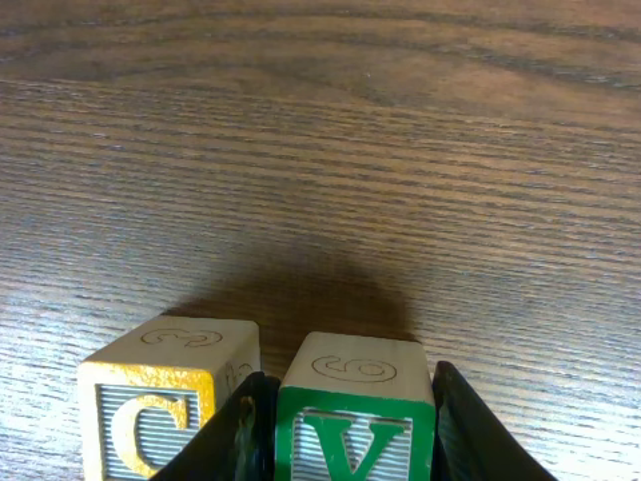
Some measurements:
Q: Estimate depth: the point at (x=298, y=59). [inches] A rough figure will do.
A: About 4 inches from the camera.
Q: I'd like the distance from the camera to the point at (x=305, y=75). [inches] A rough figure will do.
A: The camera is 4 inches from the point at (x=305, y=75).
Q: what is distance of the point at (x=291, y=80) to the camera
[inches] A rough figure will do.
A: The camera is 4 inches from the point at (x=291, y=80).
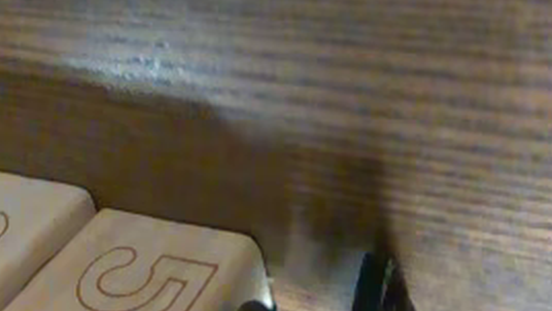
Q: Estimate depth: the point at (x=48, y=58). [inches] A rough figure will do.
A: About 4 inches from the camera.
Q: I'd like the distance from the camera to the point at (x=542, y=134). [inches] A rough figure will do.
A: The camera is 3 inches from the point at (x=542, y=134).
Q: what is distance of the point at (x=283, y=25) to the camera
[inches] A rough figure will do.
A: The camera is 3 inches from the point at (x=283, y=25).
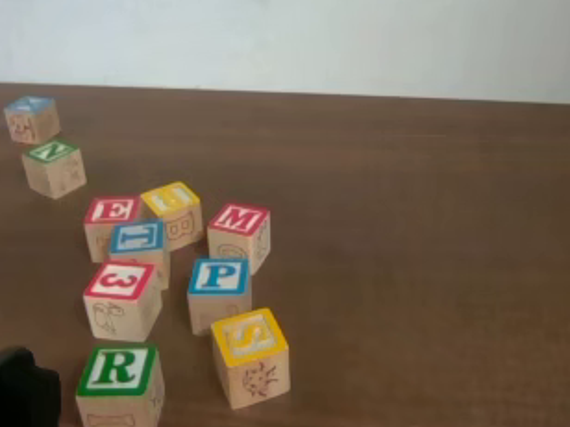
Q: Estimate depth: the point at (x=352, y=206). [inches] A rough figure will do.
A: About 18 inches from the camera.
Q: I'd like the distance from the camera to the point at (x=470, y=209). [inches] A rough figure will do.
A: The camera is 17 inches from the point at (x=470, y=209).
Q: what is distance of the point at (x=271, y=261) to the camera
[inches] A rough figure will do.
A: The camera is 16 inches from the point at (x=271, y=261).
